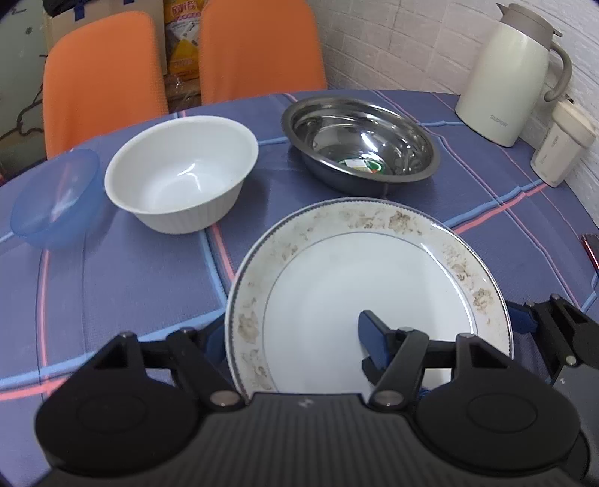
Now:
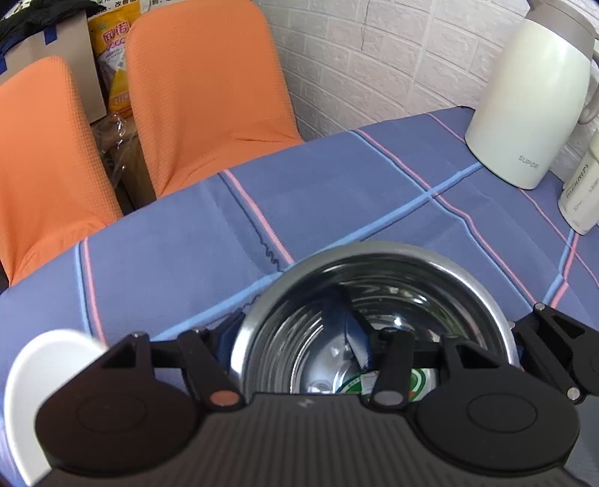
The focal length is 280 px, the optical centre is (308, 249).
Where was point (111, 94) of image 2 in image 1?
[172, 58]
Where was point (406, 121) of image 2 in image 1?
[411, 92]
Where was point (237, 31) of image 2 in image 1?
[291, 22]
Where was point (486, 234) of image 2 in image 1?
[457, 151]
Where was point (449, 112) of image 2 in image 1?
[448, 95]
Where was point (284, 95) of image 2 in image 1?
[322, 79]
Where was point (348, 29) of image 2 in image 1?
[379, 32]
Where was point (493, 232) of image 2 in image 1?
[464, 153]
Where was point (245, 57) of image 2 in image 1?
[294, 44]
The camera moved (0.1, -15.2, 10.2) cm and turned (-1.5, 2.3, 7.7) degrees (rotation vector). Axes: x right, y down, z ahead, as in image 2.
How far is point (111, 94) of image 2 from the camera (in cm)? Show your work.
Same point in image 1: (172, 58)
Lens distortion: too large to triangulate
Estimated depth ≈ 60.0 cm
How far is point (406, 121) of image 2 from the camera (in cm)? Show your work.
Same point in image 1: (411, 92)
Lens distortion: too large to triangulate
Estimated depth ≈ 32.9 cm
